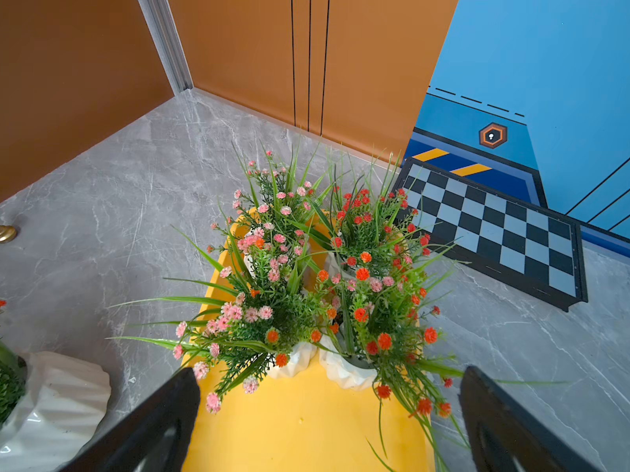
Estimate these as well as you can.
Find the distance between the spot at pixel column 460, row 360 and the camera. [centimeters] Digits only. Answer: 35.1
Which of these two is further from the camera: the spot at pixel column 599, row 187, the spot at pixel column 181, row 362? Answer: spot at pixel column 599, row 187
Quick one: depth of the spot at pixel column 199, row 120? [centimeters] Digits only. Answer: 62.2
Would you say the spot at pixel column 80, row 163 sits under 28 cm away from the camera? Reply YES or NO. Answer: NO
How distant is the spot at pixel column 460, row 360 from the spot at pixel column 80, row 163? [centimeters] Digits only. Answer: 73.1
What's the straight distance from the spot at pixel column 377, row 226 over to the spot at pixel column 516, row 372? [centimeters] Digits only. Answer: 28.2
